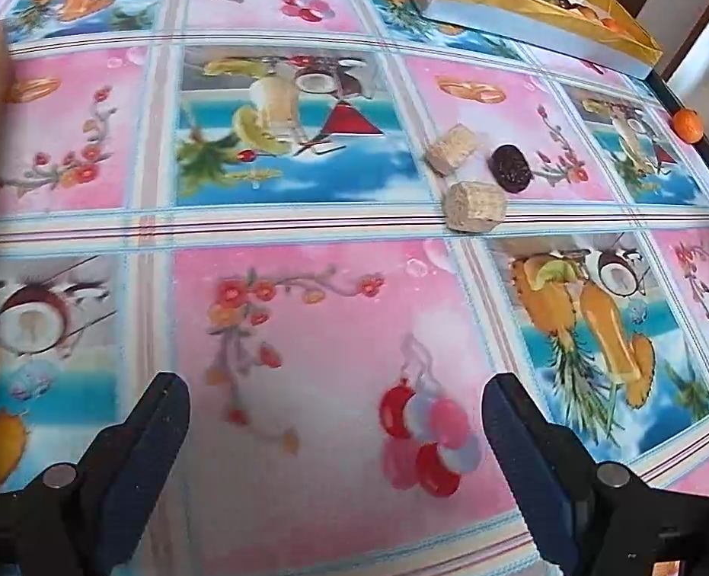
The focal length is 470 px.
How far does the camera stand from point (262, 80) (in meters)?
0.245

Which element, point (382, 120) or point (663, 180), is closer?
point (382, 120)

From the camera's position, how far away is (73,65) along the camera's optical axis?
0.717ft

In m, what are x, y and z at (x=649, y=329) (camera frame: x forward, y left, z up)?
(0.225, -0.165, -0.026)

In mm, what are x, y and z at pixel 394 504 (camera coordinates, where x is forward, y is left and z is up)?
(152, -15, -76)

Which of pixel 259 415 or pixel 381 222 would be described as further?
pixel 381 222

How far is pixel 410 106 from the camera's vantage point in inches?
10.40

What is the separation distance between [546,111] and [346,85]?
0.505 ft

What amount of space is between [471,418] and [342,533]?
6.7cm

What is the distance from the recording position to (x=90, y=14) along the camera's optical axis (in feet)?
0.812

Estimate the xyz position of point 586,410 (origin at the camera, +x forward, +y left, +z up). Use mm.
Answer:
(189, -105, -57)

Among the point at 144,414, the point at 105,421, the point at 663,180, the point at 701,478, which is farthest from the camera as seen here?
the point at 663,180

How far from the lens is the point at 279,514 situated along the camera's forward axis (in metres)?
0.142

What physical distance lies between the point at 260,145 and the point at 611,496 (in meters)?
0.207

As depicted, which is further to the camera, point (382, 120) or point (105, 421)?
point (382, 120)

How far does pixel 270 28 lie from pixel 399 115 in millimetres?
111

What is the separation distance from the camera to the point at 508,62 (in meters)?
0.331

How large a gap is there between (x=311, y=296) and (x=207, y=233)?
0.168 feet

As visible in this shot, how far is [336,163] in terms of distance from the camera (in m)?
0.226

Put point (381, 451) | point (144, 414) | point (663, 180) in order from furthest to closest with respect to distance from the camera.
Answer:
point (663, 180)
point (381, 451)
point (144, 414)

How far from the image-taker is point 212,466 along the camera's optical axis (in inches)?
5.68

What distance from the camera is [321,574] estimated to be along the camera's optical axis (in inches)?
5.28

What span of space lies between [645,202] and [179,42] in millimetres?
334
